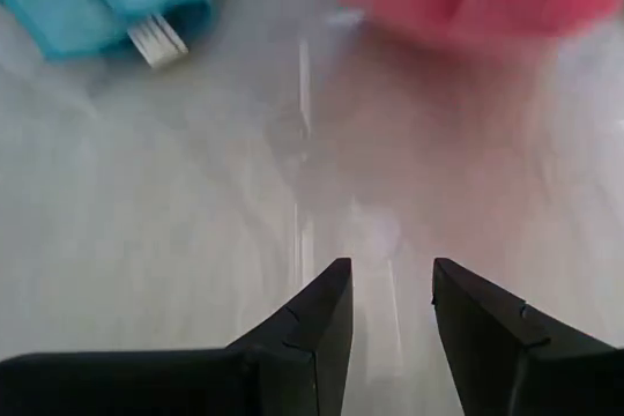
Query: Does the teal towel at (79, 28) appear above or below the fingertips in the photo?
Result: Above.
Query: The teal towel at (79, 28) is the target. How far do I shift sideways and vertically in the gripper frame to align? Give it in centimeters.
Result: Left: 14.8 cm; up: 7.5 cm.
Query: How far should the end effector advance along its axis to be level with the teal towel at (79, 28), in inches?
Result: Approximately 4.1 in.
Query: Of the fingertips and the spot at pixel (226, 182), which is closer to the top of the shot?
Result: The spot at pixel (226, 182).
